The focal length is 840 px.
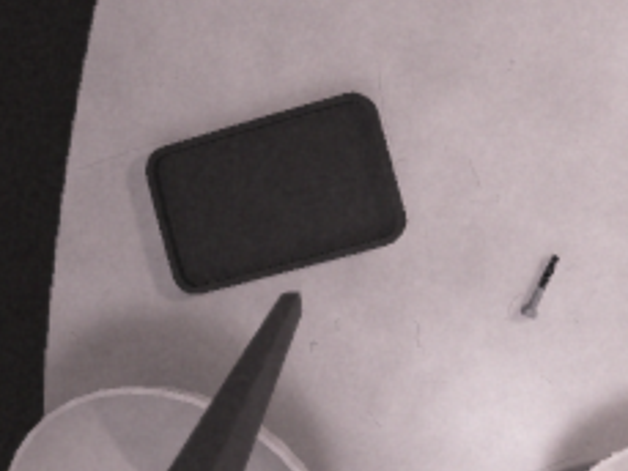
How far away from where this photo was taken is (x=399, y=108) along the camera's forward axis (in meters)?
0.415

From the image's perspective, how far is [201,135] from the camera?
424mm

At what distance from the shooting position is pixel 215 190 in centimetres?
43.4

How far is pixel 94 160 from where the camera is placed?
1.472 feet

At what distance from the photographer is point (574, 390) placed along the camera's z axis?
0.410 metres
